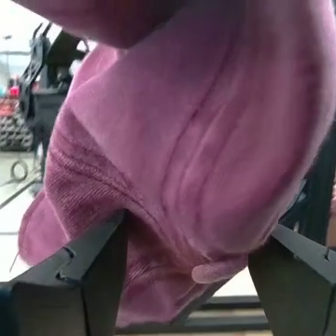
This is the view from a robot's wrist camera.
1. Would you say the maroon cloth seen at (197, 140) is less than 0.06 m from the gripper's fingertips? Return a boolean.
True
